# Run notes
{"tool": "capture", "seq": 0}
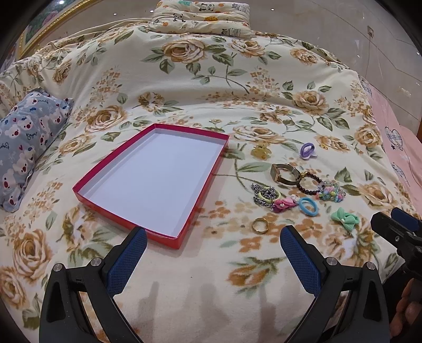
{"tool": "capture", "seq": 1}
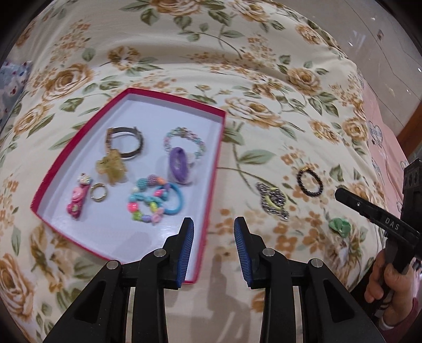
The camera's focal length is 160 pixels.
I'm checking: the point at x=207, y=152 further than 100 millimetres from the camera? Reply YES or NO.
YES
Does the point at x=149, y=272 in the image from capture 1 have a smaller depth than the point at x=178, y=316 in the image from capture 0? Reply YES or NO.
YES
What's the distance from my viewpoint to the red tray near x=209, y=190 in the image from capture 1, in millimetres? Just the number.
198
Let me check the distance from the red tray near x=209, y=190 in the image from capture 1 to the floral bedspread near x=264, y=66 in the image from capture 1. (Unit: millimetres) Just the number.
532
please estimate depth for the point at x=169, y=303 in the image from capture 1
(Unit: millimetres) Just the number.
123
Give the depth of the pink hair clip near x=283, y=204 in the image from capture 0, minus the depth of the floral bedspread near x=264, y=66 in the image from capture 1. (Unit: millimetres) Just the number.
-236
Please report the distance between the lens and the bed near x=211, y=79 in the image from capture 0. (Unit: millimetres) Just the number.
532
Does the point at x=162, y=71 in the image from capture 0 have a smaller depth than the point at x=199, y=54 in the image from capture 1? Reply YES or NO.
NO
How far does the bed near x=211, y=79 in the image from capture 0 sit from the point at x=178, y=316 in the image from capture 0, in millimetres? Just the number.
664
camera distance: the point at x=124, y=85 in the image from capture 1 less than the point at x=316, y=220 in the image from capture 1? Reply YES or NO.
NO
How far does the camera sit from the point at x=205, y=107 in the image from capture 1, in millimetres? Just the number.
289
